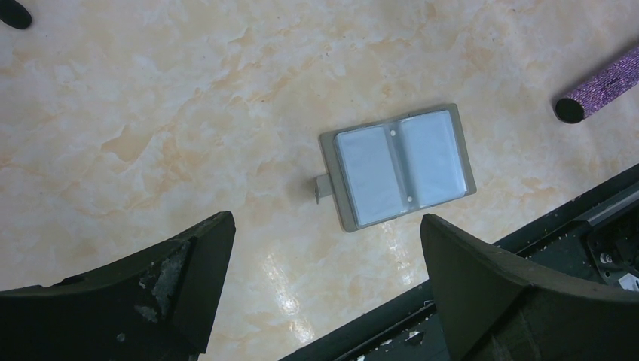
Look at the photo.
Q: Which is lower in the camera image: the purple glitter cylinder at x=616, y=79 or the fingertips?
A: the fingertips
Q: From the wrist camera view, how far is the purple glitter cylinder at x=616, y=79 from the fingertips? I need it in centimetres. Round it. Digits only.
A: 44
